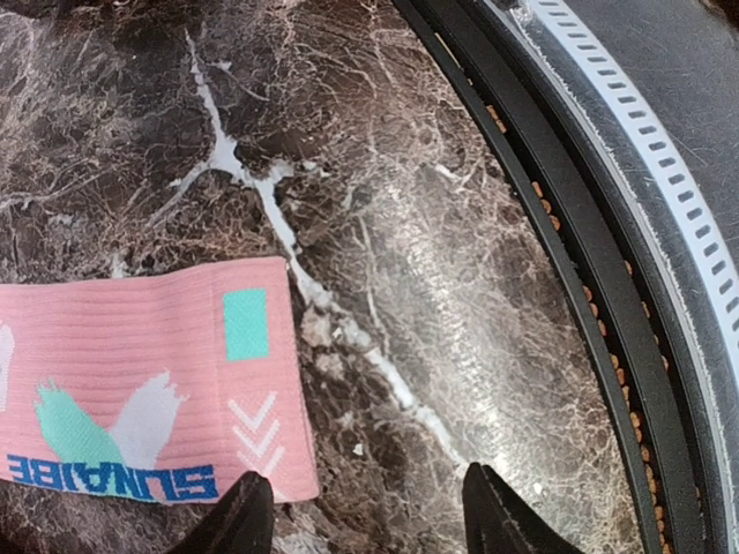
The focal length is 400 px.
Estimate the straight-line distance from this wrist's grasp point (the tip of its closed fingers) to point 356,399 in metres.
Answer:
0.043

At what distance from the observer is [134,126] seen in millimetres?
160

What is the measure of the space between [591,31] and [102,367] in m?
0.328

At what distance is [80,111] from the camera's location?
6.40 inches

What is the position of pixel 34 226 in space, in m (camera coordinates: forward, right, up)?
(0.144, -0.155, 0.025)

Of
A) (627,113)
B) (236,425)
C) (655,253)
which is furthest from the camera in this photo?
(627,113)

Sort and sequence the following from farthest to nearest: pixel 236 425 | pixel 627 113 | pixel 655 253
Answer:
pixel 627 113 → pixel 655 253 → pixel 236 425

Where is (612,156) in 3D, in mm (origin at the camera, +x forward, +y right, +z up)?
(165, 127, 61)

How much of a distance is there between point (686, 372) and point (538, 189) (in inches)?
4.54

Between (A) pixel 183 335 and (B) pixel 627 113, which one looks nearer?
(A) pixel 183 335

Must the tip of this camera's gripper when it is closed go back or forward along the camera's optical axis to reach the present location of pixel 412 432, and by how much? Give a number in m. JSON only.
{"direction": "forward", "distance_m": 0.038}

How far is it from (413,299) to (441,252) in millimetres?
22

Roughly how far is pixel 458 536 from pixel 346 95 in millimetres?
189

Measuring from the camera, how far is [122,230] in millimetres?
145

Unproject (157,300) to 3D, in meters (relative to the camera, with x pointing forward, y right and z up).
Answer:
(0.137, -0.076, -0.008)

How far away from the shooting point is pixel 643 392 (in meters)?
0.137

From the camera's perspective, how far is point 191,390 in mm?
126

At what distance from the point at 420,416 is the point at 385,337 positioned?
31 mm

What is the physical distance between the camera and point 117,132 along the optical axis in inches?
6.26

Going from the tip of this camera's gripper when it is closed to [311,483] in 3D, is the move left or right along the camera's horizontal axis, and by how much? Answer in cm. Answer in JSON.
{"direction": "left", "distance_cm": 1.9}

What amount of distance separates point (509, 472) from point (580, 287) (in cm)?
8.0

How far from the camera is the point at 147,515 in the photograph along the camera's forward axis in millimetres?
115

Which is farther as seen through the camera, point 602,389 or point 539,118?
point 539,118

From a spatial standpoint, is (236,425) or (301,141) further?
(301,141)

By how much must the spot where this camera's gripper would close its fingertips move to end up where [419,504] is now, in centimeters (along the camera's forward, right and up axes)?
(3.1, 1.9, -2.6)

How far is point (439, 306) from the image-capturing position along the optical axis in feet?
0.472

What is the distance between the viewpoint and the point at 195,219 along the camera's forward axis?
0.148 meters
